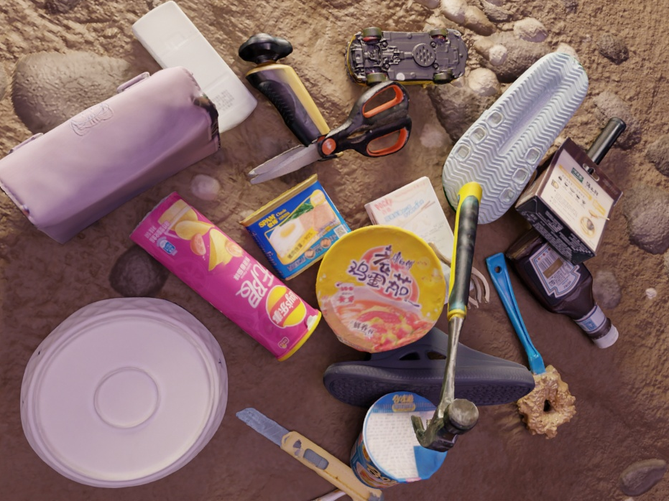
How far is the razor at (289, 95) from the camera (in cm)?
76.8
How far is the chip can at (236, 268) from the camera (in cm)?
72.3
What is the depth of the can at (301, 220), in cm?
76.0
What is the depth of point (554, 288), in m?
0.87
